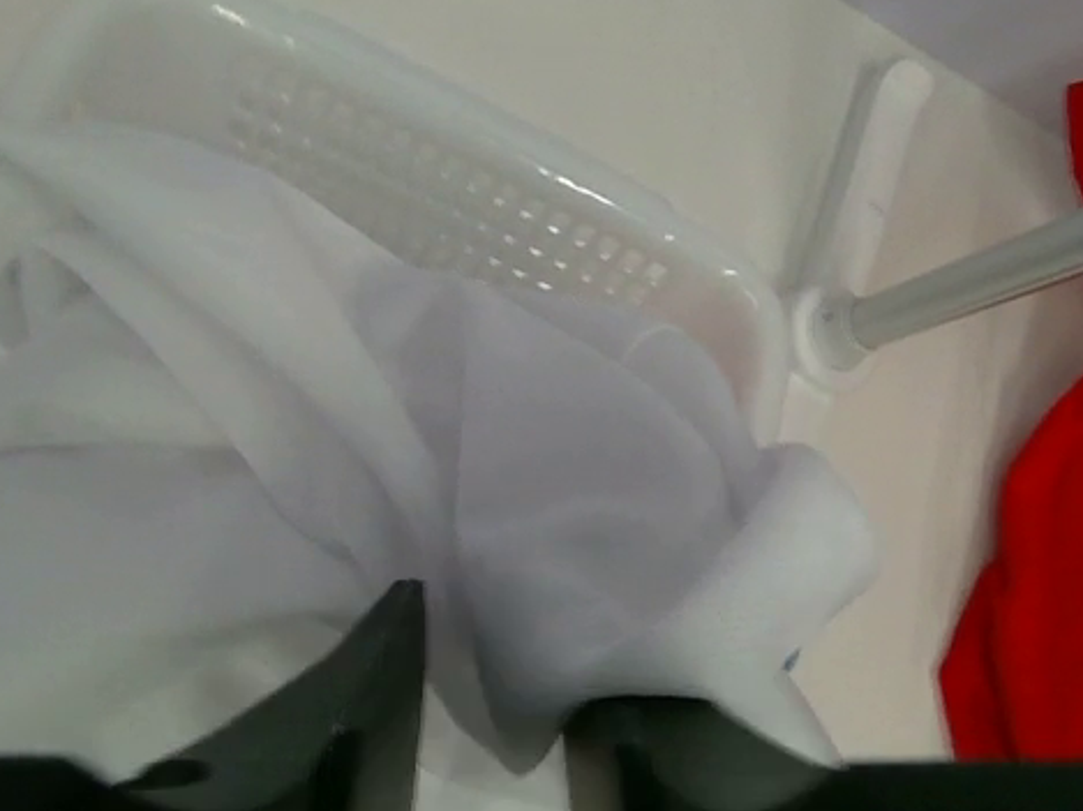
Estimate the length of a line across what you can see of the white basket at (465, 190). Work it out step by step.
Real size ≈ 25.8 cm
Opposite edges: (57, 24), (784, 332)
Size in pixels = √((784 − 57)² + (332 − 24)²) = 790 px
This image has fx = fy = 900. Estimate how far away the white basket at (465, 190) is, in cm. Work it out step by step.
Distance from the camera = focal length × real size ÷ size in pixels = 900 × 25.8 ÷ 790 = 29.4 cm
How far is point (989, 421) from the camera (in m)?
0.511
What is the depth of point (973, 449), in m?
0.503
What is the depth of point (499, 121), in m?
0.309
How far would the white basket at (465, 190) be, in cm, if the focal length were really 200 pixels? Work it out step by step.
Distance from the camera = focal length × real size ÷ size in pixels = 200 × 25.8 ÷ 790 = 6.5 cm
